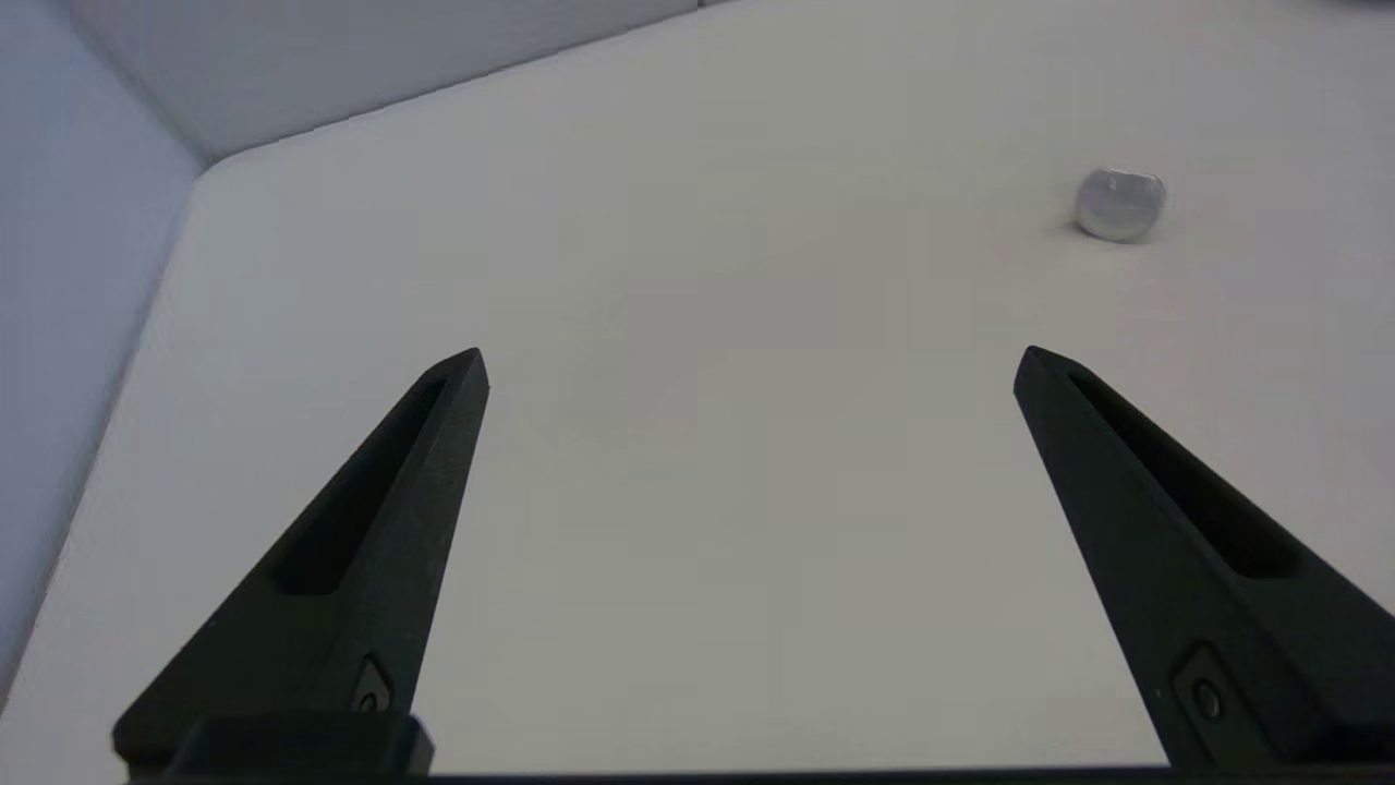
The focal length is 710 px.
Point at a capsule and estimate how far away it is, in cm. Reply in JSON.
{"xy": [1118, 204], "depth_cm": 32.1}
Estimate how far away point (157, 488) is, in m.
0.369
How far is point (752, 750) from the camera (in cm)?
24.3
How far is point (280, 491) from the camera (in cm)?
35.1
